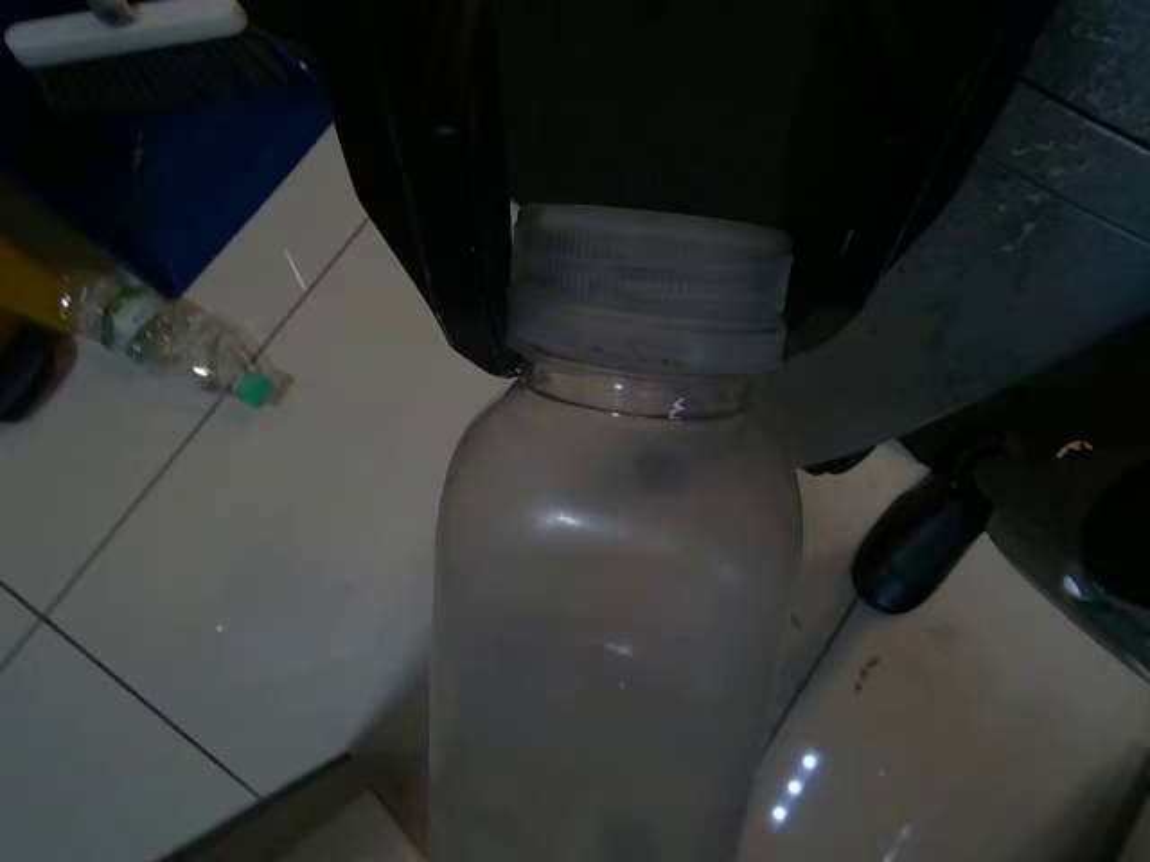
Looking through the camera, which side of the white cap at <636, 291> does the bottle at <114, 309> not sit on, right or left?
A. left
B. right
B
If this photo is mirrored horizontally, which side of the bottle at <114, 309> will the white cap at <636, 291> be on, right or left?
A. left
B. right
A
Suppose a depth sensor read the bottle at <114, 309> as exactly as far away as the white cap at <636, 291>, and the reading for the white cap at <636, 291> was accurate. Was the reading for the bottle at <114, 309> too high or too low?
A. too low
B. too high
A
